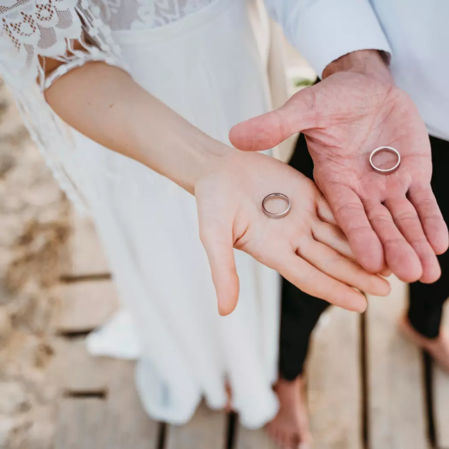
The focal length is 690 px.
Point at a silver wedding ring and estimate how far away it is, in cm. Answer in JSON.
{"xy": [385, 169], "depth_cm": 48.3}
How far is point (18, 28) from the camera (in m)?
0.457
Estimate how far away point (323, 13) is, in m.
0.519
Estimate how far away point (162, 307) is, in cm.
65.8
